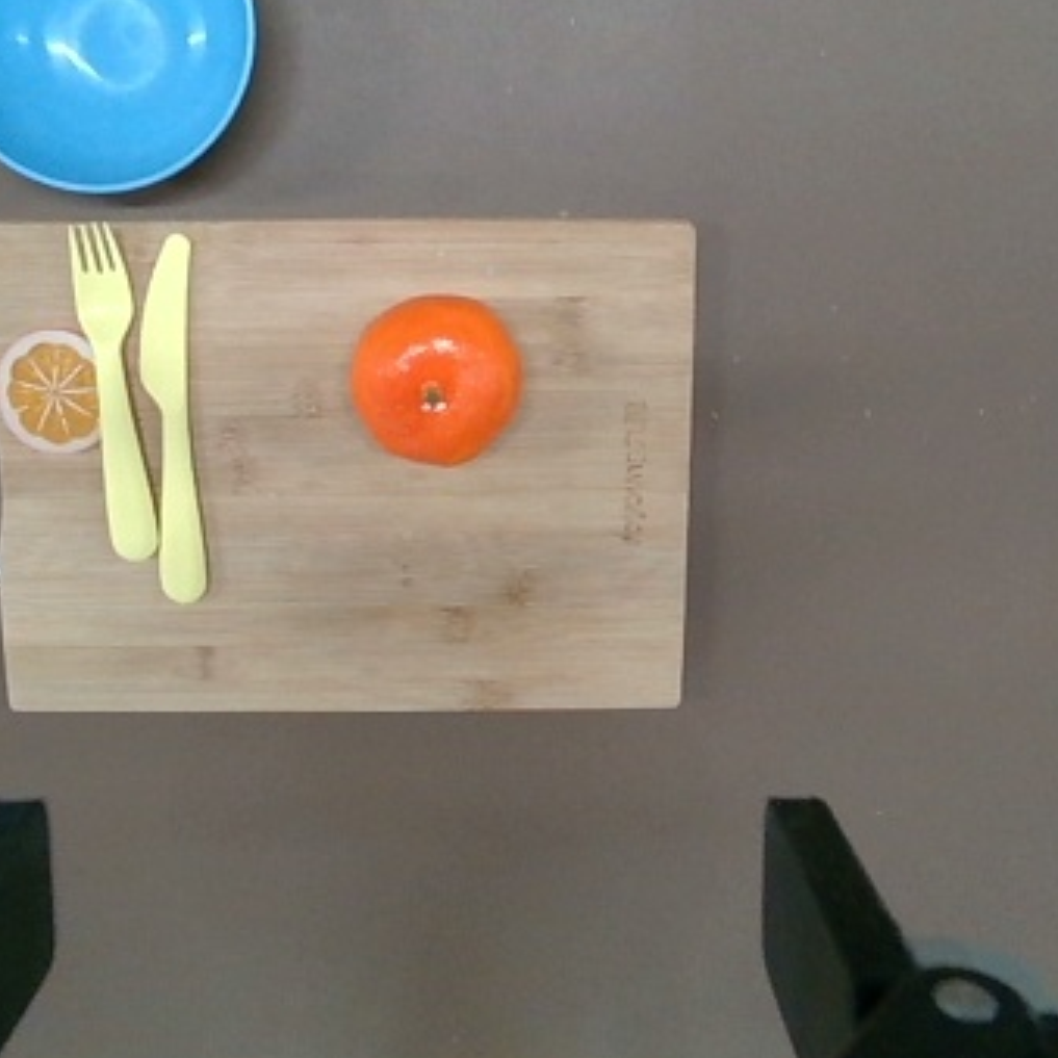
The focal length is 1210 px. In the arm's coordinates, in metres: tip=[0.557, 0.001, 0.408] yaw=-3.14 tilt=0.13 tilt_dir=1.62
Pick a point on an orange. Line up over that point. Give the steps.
Orange: at (438, 357)
Going straight down, the gripper lands at: (457, 343)
Gap right in the image: about -0.008 m
Gap up in the image: about -0.005 m
Image right, in the arm's axes = (cos(yaw), sin(yaw)) = (cos(-3.14), sin(-3.14)) = (-1.000, -0.002)
Image up, in the arm's axes = (-sin(yaw), cos(yaw)) = (0.002, -1.000)
Move = gap right * image right + gap up * image up = -0.008 * (-1.000, -0.002) + (-0.005) * (0.002, -1.000) = (0.008, 0.005) m
Goal = tip + move = (0.557, 0.001) + (0.008, 0.005) = (0.565, 0.006) m
Distance to move = sqrt(0.008^2 + 0.005^2) = 0.009 m
Lined up already (within 0.02 m)? 0.009 < 0.02, so yes
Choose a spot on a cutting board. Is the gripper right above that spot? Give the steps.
Cutting board: at (500, 582)
Going straight down, the gripper lands at: (457, 343)
Gap right in the image: about 0.017 m
Gap up in the image: about -0.126 m
Image right, in the arm's axes = (cos(yaw), sin(yaw)) = (cos(-3.14), sin(-3.14)) = (-1.000, -0.002)
Image up, in the arm's axes = (-sin(yaw), cos(yaw)) = (0.002, -1.000)
Move = gap right * image right + gap up * image up = 0.017 * (-1.000, -0.002) + (-0.126) * (0.002, -1.000) = (-0.017, 0.126) m
Goal = tip + move = (0.557, 0.001) + (-0.017, 0.126) = (0.540, 0.127) m
Distance to move = sqrt((-0.017)^2 + 0.126^2) = 0.127 m
Lined up (within 0.02 m)? 0.127 >= 0.02, so no
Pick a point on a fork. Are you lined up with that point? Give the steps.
Fork: at (107, 307)
Going straight down, the gripper lands at: (457, 343)
Gap right in the image: about -0.158 m
Gap up in the image: about 0.010 m
Image right, in the arm's axes = (cos(yaw), sin(yaw)) = (cos(-3.14), sin(-3.14)) = (-1.000, -0.002)
Image up, in the arm's axes = (-sin(yaw), cos(yaw)) = (0.002, -1.000)
Move = gap right * image right + gap up * image up = -0.158 * (-1.000, -0.002) + 0.010 * (0.002, -1.000) = (0.158, -0.010) m
Goal = tip + move = (0.557, 0.001) + (0.158, -0.010) = (0.715, -0.009) m
Distance to move = sqrt(0.158^2 + (-0.010)^2) = 0.158 m
Lined up (within 0.02 m)? 0.158 >= 0.02, so no
